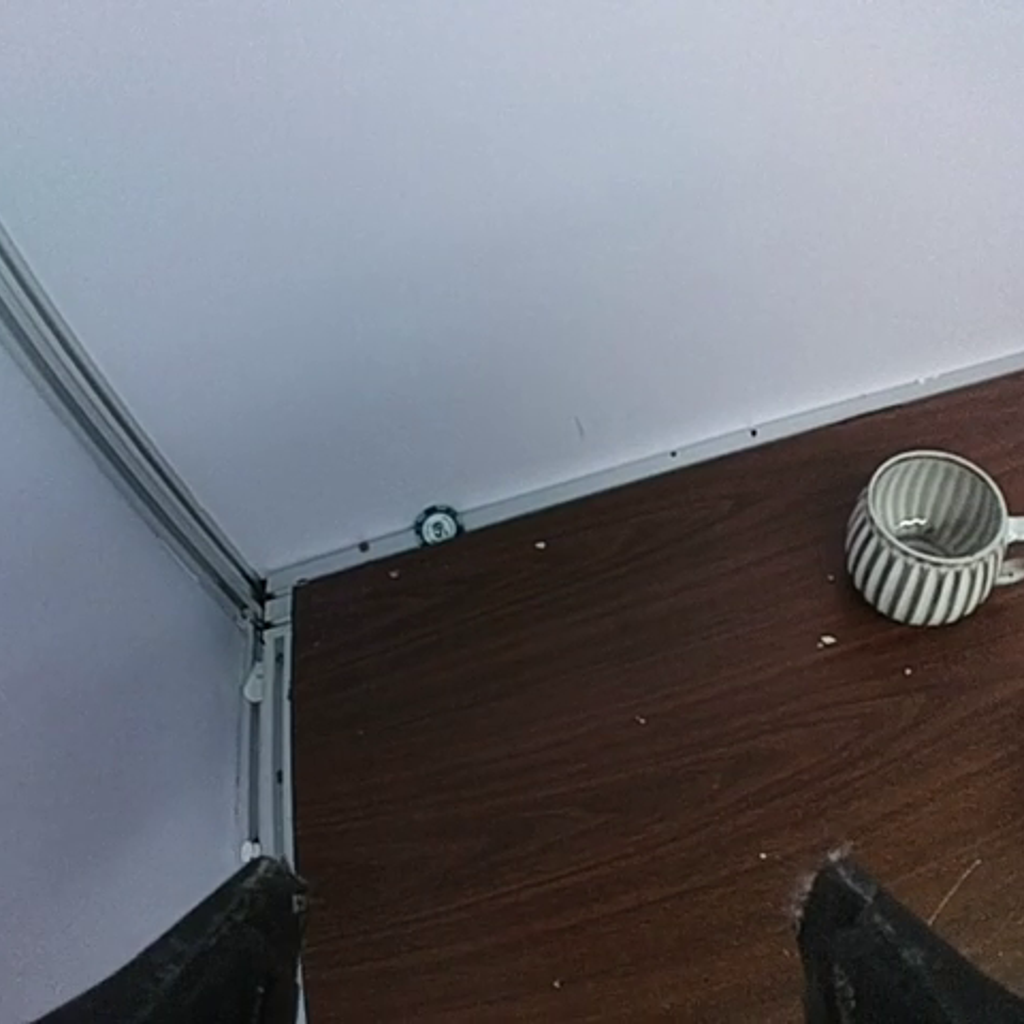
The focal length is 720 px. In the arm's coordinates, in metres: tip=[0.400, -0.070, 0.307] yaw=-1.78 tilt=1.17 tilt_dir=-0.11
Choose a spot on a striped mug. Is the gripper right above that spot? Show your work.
Striped mug: at (952, 566)
Spot straight below the gripper: (674, 1016)
Error right in the image: about 0.180 m
Error up in the image: about 0.202 m
Image right, in the arm's axes = (cos(yaw), sin(yaw)) = (cos(-1.78), sin(-1.78)) = (-0.208, -0.978)
Image up, in the arm's axes = (-sin(yaw), cos(yaw)) = (0.978, -0.208)
Move = error right * image right + error up * image up = 0.180 * (-0.208, -0.978) + 0.202 * (0.978, -0.208) = (0.160, -0.218) m
Target = tip + move = (0.400, -0.070) + (0.160, -0.218) = (0.560, -0.288) m
Distance to move = sqrt(0.160^2 + (-0.218)^2) = 0.270 m
Lined up (within 0.02 m)? 0.270 >= 0.02, so no
